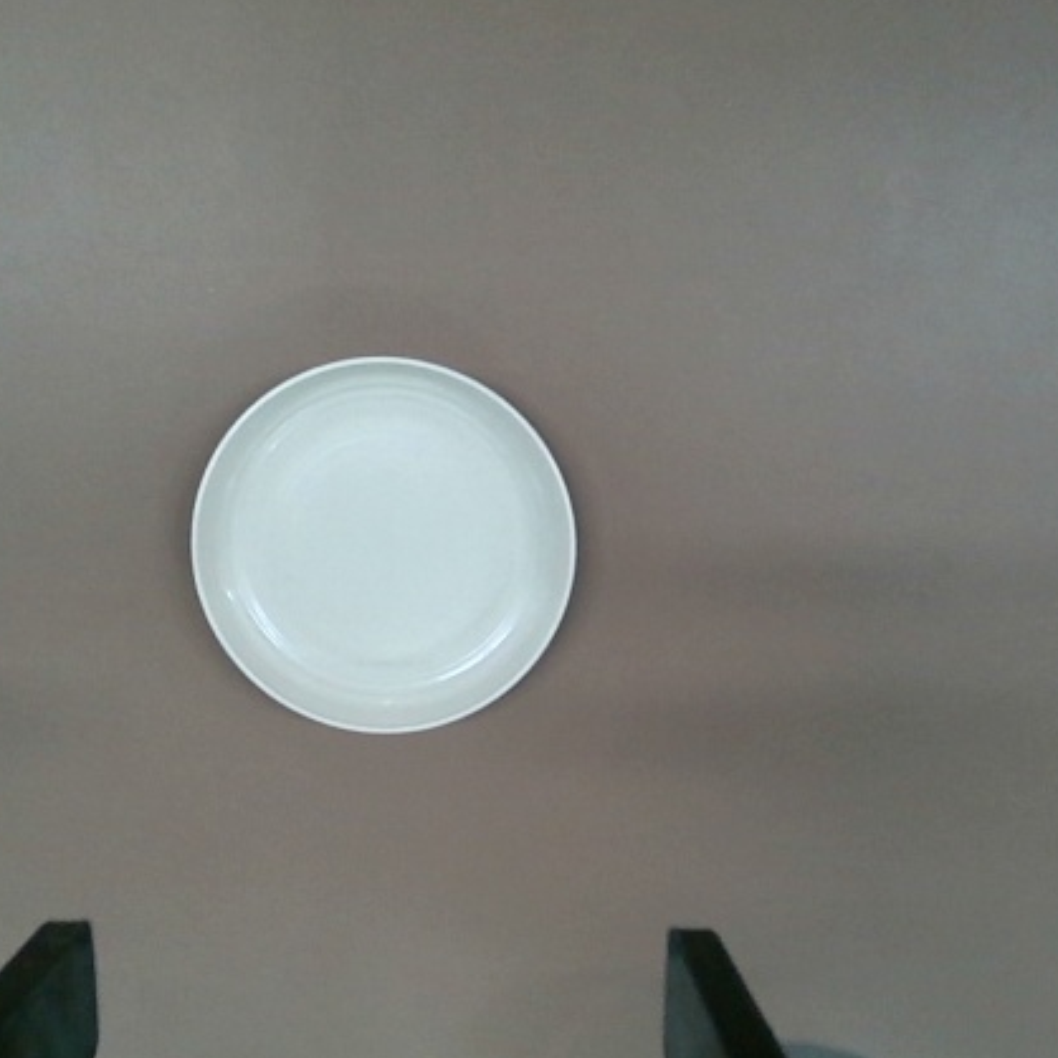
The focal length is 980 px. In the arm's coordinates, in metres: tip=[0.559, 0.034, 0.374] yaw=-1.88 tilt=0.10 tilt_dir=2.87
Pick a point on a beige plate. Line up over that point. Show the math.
Beige plate: pixel (383, 547)
Spot straight below the gripper: (424, 554)
Error right in the image ~ -0.021 m
Error up in the image ~ 0.004 m
Image right, in the arm's axes = (cos(yaw), sin(yaw)) = (cos(-1.88), sin(-1.88)) = (-0.304, -0.953)
Image up, in the arm's axes = (-sin(yaw), cos(yaw)) = (0.953, -0.304)
Move = error right * image right + error up * image up = -0.021 * (-0.304, -0.953) + 0.004 * (0.953, -0.304) = (0.010, 0.019) m
Target = tip + move = (0.559, 0.034) + (0.010, 0.019) = (0.569, 0.053) m
Length of the move = sqrt(0.010**2 + 0.019**2) = 0.021 m
Lined up before the move (within 0.02 m)? 0.021 >= 0.02, so no
